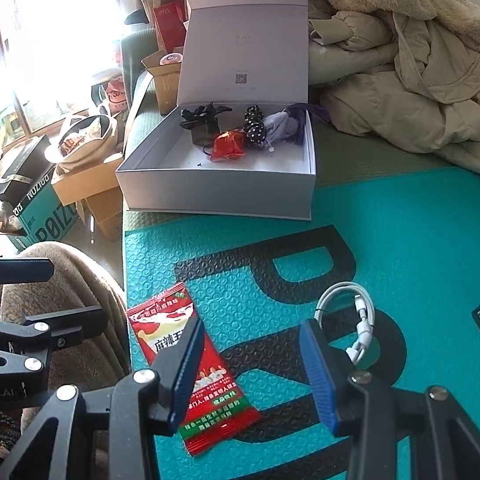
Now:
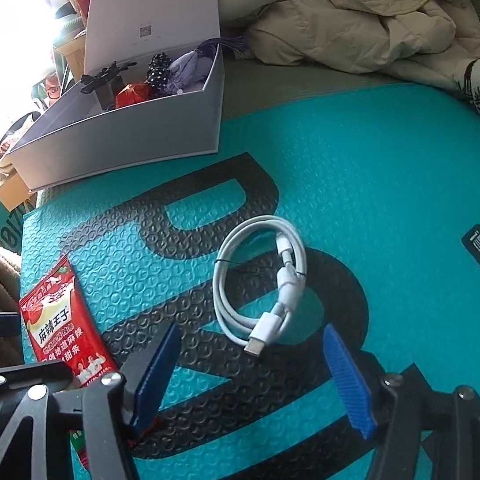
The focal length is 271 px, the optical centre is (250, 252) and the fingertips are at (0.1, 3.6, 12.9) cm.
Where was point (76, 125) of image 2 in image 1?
[198, 171]
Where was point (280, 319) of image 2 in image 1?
[358, 352]
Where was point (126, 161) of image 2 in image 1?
[233, 210]
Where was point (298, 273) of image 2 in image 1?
[369, 325]
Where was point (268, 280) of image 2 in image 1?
[348, 326]
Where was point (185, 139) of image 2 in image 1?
[289, 206]
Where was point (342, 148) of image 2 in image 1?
[400, 232]
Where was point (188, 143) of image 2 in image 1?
[289, 209]
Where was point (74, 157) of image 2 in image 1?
[187, 195]
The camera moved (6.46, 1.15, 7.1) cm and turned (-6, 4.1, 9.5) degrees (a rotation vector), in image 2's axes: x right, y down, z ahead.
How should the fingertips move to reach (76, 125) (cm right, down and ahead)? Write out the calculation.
In image 1: (198, 171)
Lens distortion: too large to triangulate
Depth by eye: about 17.9 cm
Right of the camera: about -15.0 cm
Down from the camera: about -10.9 cm
Offset = (right, down, depth) - fingertips = (-15.0, -10.9, 17.9) - (0.1, 3.6, 12.9) = (-15.1, -14.5, 5.0) cm
Between the fingers? no
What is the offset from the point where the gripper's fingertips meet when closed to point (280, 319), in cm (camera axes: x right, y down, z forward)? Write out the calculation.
In image 1: (358, 352)
Lens distortion: too large to triangulate
Depth by eye: about 12.8 cm
Right of the camera = (x - centre x) * depth / focal length = (280 - 250) * 12.8 / 271 = 1.4 cm
Down from the camera = (y - centre y) * depth / focal length = (319 - 252) * 12.8 / 271 = 3.2 cm
Offset = (right, down, depth) - fingertips = (1.4, 3.2, 12.8) - (0.1, 3.6, 12.9) = (1.3, -0.4, -0.1) cm
Between the fingers? yes
